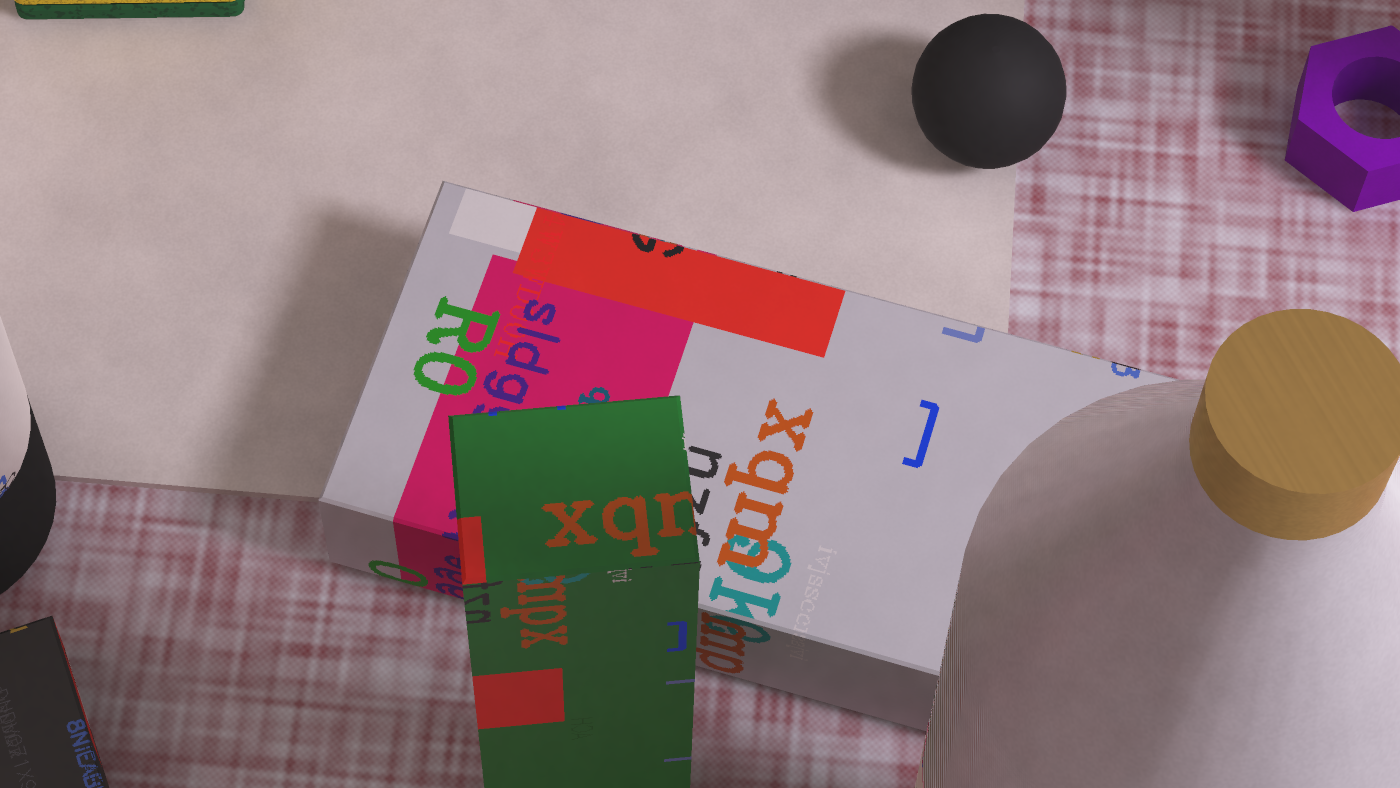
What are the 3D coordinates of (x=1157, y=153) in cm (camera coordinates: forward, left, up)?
(87.6, -11.7, 6.1)

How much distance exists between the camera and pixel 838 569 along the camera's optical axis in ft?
2.557

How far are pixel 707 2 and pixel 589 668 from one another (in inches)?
11.05

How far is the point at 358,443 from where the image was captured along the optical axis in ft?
2.598

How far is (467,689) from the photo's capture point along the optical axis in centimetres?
80.6

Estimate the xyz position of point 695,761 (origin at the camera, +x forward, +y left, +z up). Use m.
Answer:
(0.799, 0.001, -0.086)

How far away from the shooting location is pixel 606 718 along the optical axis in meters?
0.682

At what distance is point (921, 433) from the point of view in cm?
79.5

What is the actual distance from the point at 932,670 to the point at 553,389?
0.111m

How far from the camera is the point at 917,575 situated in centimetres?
77.9

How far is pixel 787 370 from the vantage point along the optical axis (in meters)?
0.802

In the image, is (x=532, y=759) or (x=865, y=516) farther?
(x=865, y=516)

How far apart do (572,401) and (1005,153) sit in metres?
0.132

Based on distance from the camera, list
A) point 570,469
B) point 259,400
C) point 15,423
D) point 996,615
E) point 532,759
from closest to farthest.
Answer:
point 996,615 < point 570,469 < point 532,759 < point 15,423 < point 259,400

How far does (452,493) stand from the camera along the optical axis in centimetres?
78.6

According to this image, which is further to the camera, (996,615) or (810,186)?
(810,186)

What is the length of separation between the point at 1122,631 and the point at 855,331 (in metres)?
0.285

